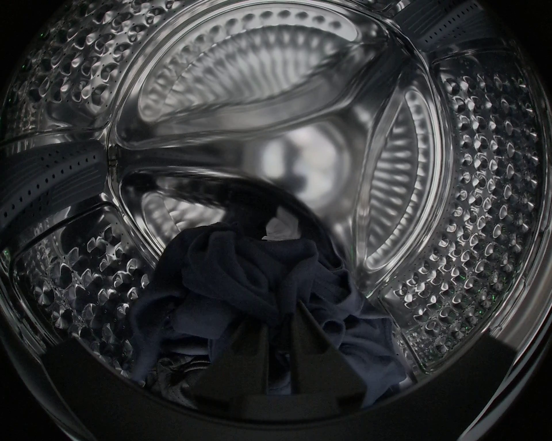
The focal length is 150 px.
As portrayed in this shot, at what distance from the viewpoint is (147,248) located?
172mm

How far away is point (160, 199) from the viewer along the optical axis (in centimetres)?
15.9

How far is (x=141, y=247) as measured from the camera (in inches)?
6.57

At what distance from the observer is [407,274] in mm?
189

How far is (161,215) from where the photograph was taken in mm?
169

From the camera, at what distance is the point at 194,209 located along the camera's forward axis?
0.17 m
